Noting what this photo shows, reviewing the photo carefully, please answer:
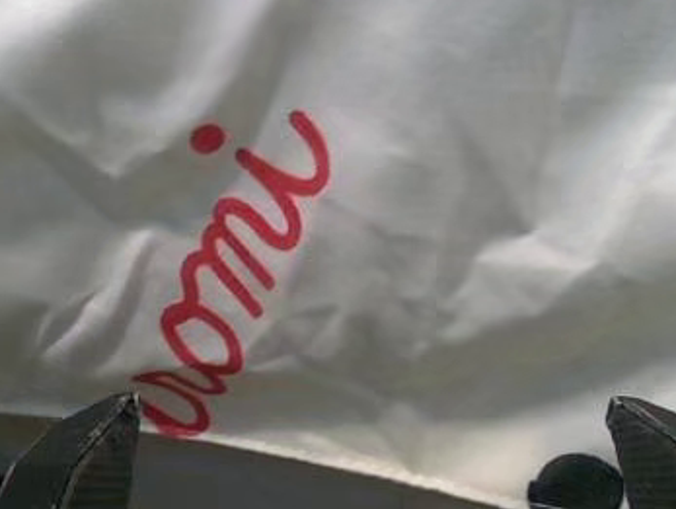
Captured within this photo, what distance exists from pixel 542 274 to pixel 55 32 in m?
0.113

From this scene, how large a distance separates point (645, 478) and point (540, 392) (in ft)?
0.251

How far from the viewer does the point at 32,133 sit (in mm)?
181

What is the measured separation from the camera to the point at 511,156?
0.169m

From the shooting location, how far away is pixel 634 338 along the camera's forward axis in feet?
0.548

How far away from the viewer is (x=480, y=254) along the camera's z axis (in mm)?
172

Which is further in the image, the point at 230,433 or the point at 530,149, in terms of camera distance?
the point at 230,433

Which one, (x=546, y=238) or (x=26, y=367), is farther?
(x=26, y=367)

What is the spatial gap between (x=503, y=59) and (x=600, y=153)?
27 millimetres

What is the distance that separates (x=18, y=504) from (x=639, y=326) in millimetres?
128

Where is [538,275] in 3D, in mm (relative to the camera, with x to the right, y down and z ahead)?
(41, 5, 168)

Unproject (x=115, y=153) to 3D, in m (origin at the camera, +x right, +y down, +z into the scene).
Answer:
(-0.050, -0.022, 0.181)

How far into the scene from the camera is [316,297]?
18.2 centimetres

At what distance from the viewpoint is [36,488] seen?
0.080m

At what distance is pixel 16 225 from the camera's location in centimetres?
19.0

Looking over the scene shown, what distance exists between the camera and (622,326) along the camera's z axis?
0.167 m

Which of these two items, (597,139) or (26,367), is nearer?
(597,139)

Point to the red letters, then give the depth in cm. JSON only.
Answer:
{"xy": [234, 268], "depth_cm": 18.3}
